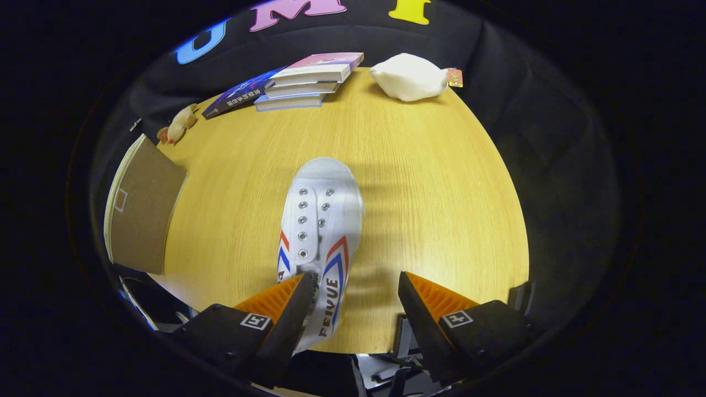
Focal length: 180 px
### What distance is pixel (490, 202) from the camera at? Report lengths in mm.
215 millimetres

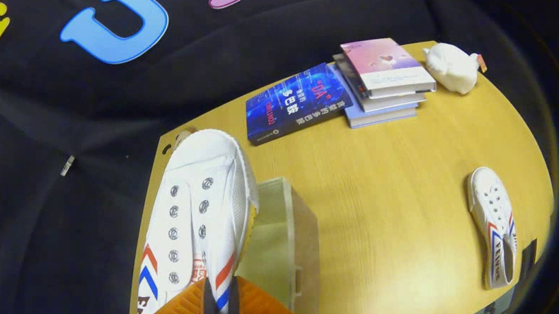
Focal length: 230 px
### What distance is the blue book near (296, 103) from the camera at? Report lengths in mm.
546 millimetres

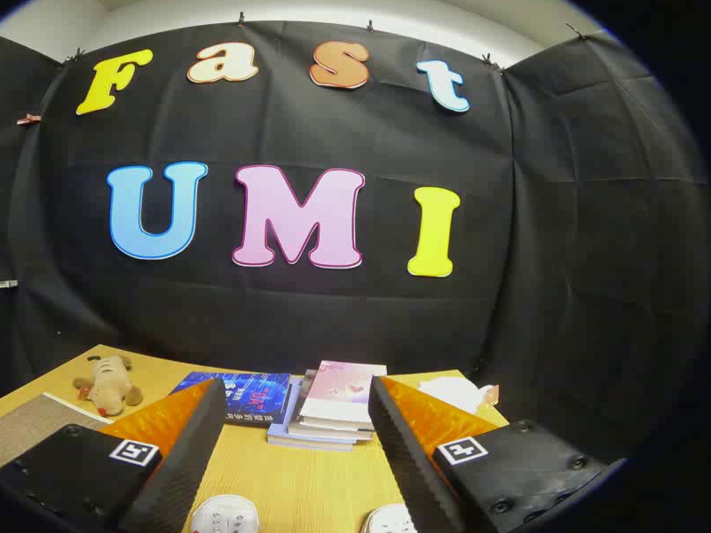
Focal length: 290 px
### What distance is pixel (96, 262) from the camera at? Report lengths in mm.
668 millimetres

